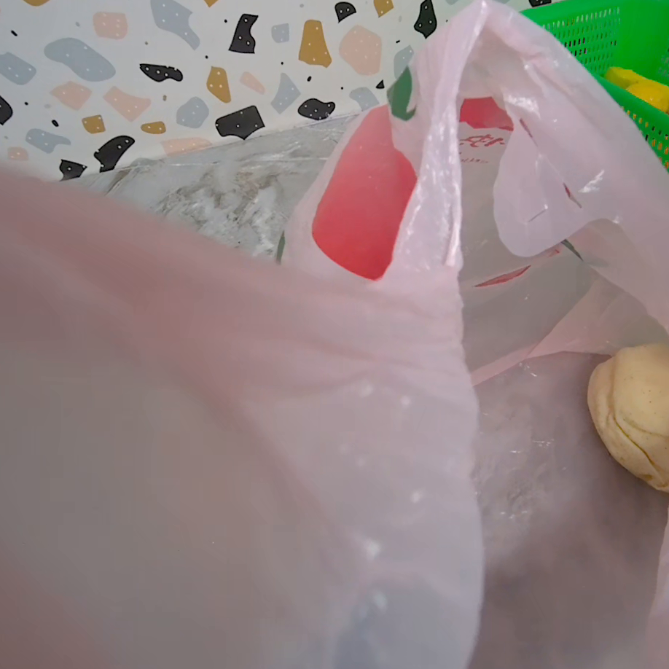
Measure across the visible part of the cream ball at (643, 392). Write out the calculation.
Real size ≈ 7.0 cm
Edges: (620, 464), (661, 342)
Size in the image = √((661 - 620)² + (464 - 342)²) = 129 px
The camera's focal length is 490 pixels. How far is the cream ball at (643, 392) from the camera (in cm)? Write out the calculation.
Depth = focal length · real size / size in the image = 490 · 7.0 / 129 = 26.6 cm
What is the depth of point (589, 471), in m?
0.301
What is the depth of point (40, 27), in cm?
48.3
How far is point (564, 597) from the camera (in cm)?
25.9
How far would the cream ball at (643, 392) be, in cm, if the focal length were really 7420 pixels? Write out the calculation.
Depth = focal length · real size / size in the image = 7420 · 7.0 / 129 = 402.6 cm
